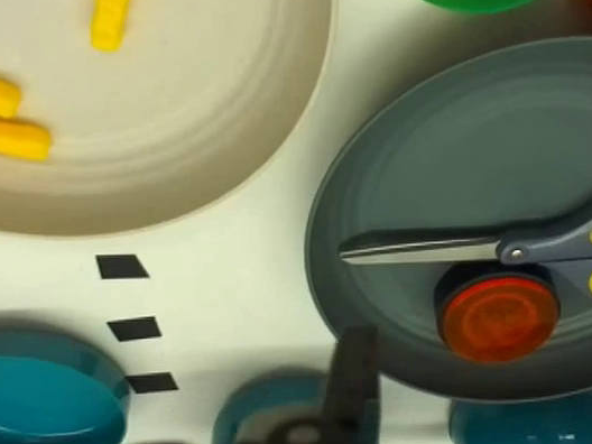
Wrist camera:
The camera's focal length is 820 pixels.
[INFO] estimated depth of the spot at [96, 112]: 402 mm
[INFO] estimated depth of the grey plate located at [525, 133]: 400 mm
[INFO] estimated 3D distance, the spot at [563, 242] to the spot at [460, 357]: 110 mm
